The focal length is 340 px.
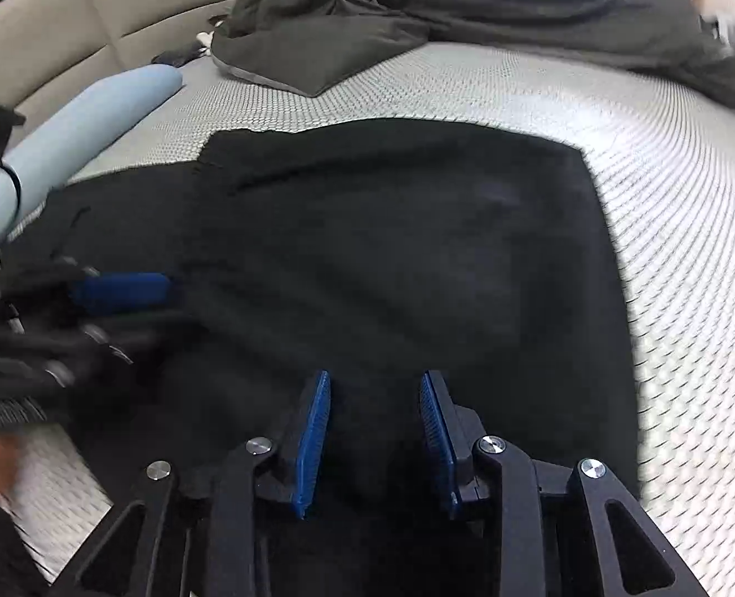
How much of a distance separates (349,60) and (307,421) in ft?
2.353

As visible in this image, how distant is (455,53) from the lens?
2.081ft

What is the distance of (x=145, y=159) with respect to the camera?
18.91 inches

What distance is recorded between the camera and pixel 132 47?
914mm

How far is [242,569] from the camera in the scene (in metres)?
0.040

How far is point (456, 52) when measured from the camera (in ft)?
2.110

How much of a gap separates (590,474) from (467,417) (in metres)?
0.040

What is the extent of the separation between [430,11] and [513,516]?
1.038 metres

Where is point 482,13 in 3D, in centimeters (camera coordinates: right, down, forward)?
(30.8, -76.1, 63.2)

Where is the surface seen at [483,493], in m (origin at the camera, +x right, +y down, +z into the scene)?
(0.027, 0.045, 0.066)

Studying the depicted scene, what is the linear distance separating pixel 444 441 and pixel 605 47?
3.634 ft

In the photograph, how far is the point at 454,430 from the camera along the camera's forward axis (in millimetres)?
83

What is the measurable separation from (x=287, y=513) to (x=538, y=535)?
0.171 ft

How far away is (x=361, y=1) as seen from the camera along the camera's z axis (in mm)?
672

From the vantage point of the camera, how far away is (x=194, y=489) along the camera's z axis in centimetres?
6.3

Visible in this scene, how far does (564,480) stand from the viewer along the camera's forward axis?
6.5cm

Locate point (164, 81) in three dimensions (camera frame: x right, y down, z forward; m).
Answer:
(-0.564, -0.597, 0.674)

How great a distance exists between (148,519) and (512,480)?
7.8 centimetres
